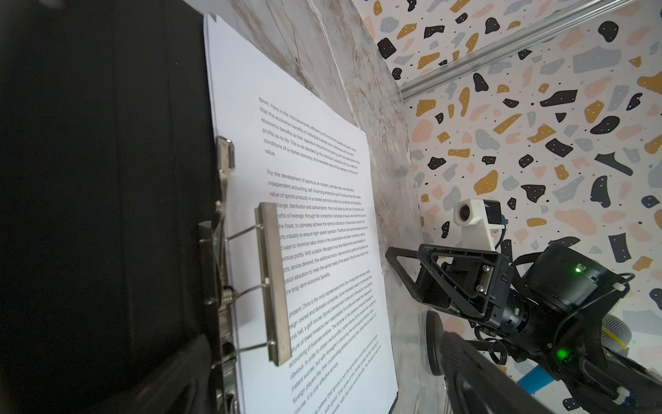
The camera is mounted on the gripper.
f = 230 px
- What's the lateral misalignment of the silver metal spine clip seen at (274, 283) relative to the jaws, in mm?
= 22 left
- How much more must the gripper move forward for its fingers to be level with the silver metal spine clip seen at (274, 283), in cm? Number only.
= 1.9
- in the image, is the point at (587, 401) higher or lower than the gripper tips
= lower
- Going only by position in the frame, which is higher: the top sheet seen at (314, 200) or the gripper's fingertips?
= the top sheet seen at (314, 200)
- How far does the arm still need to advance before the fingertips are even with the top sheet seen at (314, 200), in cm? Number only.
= 11.1
